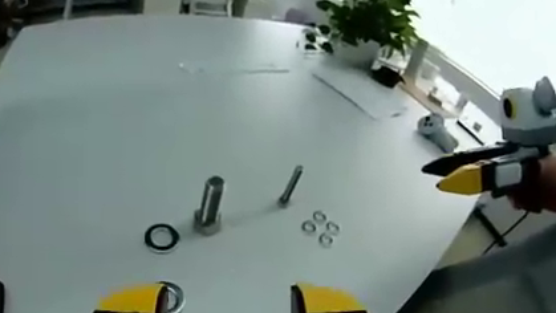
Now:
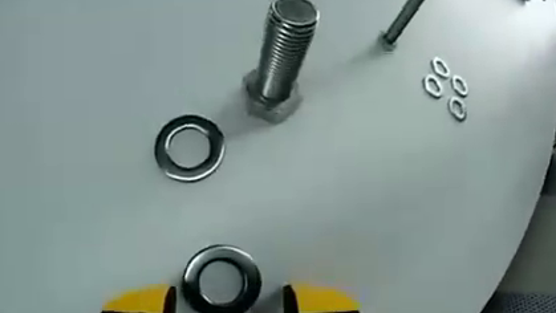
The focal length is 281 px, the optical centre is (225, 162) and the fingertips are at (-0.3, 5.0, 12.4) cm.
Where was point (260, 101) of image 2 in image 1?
[200, 224]
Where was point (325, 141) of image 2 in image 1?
[232, 248]
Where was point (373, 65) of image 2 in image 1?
[270, 214]
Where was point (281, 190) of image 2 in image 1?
[205, 266]
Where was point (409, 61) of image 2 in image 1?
[296, 213]
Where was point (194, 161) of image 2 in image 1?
[163, 244]
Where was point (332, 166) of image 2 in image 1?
[234, 260]
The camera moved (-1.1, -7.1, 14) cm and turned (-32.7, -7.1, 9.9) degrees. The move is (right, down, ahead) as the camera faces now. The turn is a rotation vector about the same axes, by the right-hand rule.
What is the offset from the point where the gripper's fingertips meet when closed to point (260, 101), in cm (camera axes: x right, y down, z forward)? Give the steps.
Match in image 1: (200, 224)
Lens distortion: too large to triangulate
Estimated depth ≈ 14.2 cm
Right of the camera = (x - centre x) × depth / focal length = (260 - 225) × 14.2 / 281 = 1.8 cm
Down from the camera = (y - centre y) × depth / focal length = (101 - 162) × 14.2 / 281 = -3.1 cm
From the fingertips = (right, down, depth) - fingertips = (1.8, -3.1, 14.2) - (-0.3, 5.0, 12.4) = (2.1, -8.1, 1.8) cm
Would the fingertips close on that exact spot? no
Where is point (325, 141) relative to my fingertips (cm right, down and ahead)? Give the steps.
Match in image 1: (232, 248)
Lens distortion: too large to triangulate
Estimated depth ≈ 14.7 cm
Right of the camera ≈ 5.5 cm
Down from the camera ≈ -1.2 cm
From the fingertips = (right, down, depth) - fingertips = (5.5, -1.2, 14.7) - (-0.3, 5.0, 12.4) = (5.8, -6.2, 2.3) cm
Would the fingertips close on that exact spot? no
